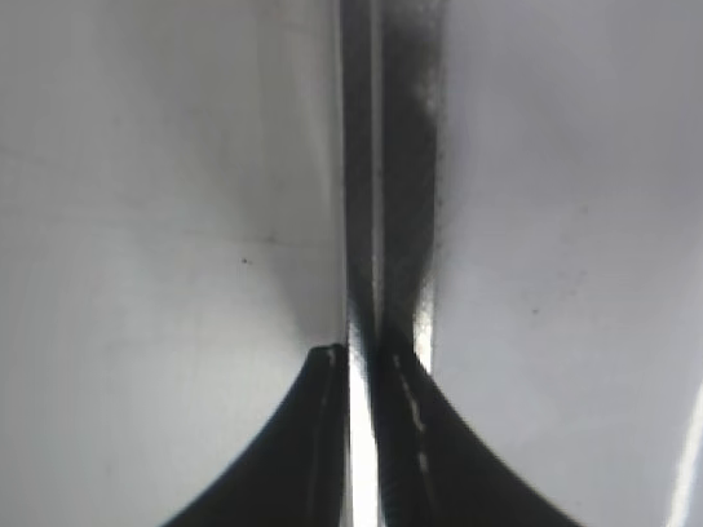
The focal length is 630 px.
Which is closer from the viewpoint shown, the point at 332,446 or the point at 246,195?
the point at 332,446

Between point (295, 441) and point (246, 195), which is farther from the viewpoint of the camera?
point (246, 195)

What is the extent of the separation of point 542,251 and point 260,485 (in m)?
0.07

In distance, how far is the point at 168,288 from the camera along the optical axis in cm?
11.9

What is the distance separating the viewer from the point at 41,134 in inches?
4.07

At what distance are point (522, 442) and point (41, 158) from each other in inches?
4.26

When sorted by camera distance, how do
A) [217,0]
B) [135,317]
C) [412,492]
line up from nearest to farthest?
1. [412,492]
2. [217,0]
3. [135,317]

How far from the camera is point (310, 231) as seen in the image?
116 millimetres

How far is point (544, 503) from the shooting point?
2.87 inches

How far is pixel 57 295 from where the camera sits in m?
0.12

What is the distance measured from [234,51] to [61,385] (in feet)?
0.24

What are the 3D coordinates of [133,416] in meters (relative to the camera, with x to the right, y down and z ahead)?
(-0.044, 0.031, 0.129)

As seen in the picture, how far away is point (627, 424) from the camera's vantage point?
137mm

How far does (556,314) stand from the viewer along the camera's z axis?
124 millimetres

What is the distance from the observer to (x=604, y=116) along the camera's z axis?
108mm

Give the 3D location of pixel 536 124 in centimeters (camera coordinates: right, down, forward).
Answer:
(3.1, -2.4, 10.8)

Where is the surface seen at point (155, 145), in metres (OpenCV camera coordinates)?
(-0.033, -0.020, 0.106)

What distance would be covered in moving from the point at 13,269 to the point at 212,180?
0.129 ft

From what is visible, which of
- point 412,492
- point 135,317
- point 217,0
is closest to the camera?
point 412,492

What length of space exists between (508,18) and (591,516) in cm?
11.0

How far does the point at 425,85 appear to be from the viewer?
0.341ft

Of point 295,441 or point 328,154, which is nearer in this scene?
point 295,441

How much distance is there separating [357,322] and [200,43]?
0.06m
